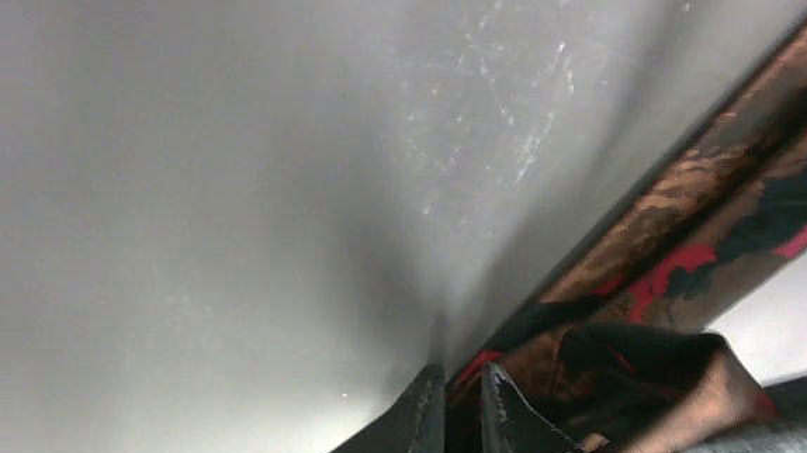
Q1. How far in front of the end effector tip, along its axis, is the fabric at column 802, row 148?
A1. around 3.0 cm

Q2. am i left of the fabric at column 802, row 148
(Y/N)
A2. Y

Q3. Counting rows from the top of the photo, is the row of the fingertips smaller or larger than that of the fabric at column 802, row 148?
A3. larger

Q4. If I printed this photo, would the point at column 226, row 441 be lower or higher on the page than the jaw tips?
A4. lower

